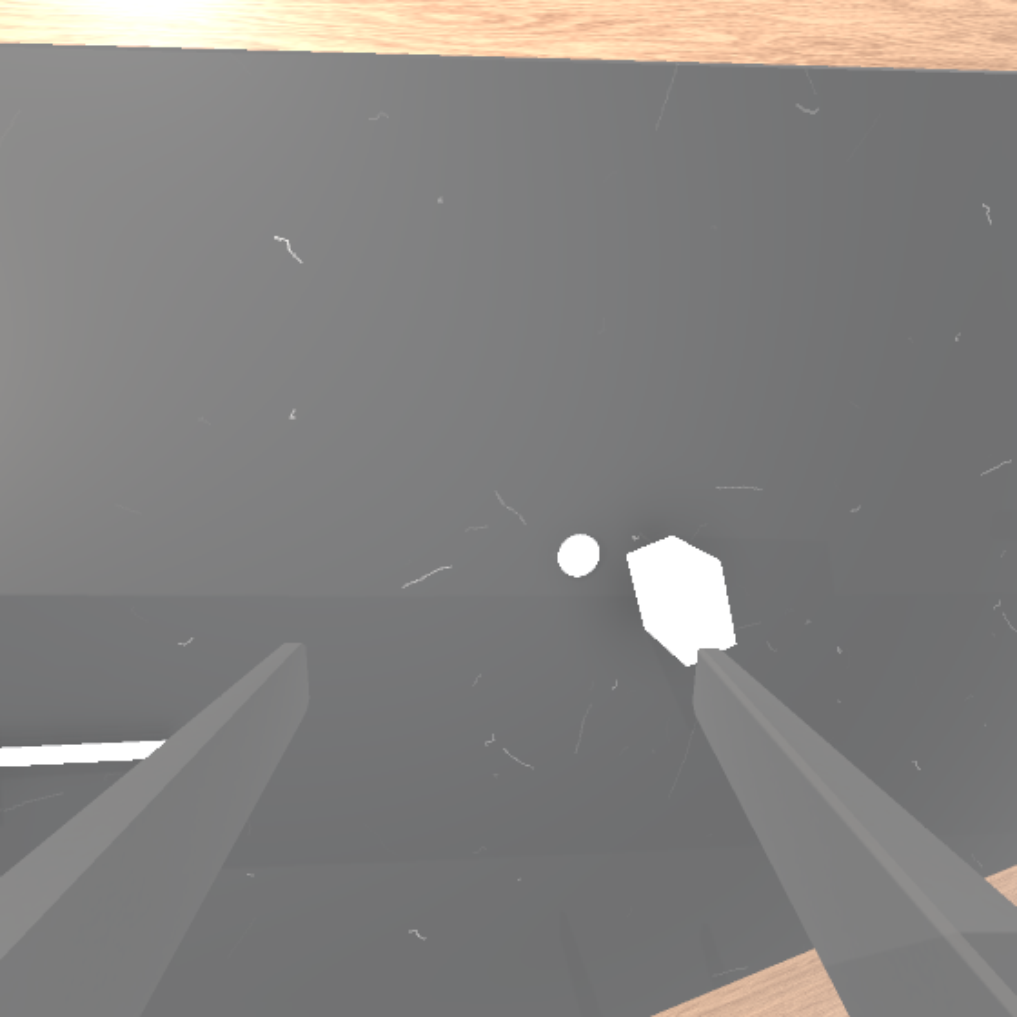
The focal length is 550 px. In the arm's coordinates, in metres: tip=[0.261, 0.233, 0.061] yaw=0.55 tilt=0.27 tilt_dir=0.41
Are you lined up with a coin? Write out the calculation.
Coin: at (578, 554)
Where the gripper would land: (414, 494)
Error right in the image ≈ 0.071 m
Error up in the image ≈ -0.031 m
Image right, in the arm's axes = (cos(yaw), sin(yaw)) = (cos(0.55), sin(0.55)) = (0.853, 0.523)
Image up, in the arm's axes = (-sin(yaw), cos(yaw)) = (-0.523, 0.853)
Move = error right × image right + error up × image up = 0.071 × (0.853, 0.523) + (-0.031) × (-0.523, 0.853) = (0.077, 0.011) m
Goal = tip + move = (0.261, 0.233) + (0.077, 0.011) = (0.338, 0.244) m
Length of the move = √(0.077² + 0.011²) = 0.078 m
Lined up (within 0.02 m)? 0.078 ≥ 0.02, so no
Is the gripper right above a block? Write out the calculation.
Block: at (681, 598)
Where the gripper would land: (414, 494)
Error right in the image ≈ 0.104 m
Error up in the image ≈ -0.040 m
Image right, in the arm's axes = (cos(yaw), sin(yaw)) = (cos(0.55), sin(0.55)) = (0.853, 0.523)
Image up, in the arm's axes = (-sin(yaw), cos(yaw)) = (-0.523, 0.853)
Move = error right × image right + error up × image up = 0.104 × (0.853, 0.523) + (-0.040) × (-0.523, 0.853) = (0.110, 0.020) m
Goal = tip + move = (0.261, 0.233) + (0.110, 0.020) = (0.371, 0.253) m
Length of the move = √(0.110² + 0.020²) = 0.112 m
Lined up (within 0.02 m)? 0.112 ≥ 0.02, so no
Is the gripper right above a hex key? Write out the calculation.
Hex key: at (77, 752)
Where the gripper would land: (414, 494)
Error right in the image ≈ -0.129 m
Error up in the image ≈ -0.091 m
Image right, in the arm's axes = (cos(yaw), sin(yaw)) = (cos(0.55), sin(0.55)) = (0.853, 0.523)
Image up, in the arm's axes = (-sin(yaw), cos(yaw)) = (-0.523, 0.853)
Move = error right × image right + error up × image up = -0.129 × (0.853, 0.523) + (-0.091) × (-0.523, 0.853) = (-0.062, -0.145) m
Goal = tip + move = (0.261, 0.233) + (-0.062, -0.145) = (0.199, 0.088) m
Length of the move = √((-0.062)² + (-0.145)²) = 0.158 m
Lined up (within 0.02 m)? 0.158 ≥ 0.02, so no
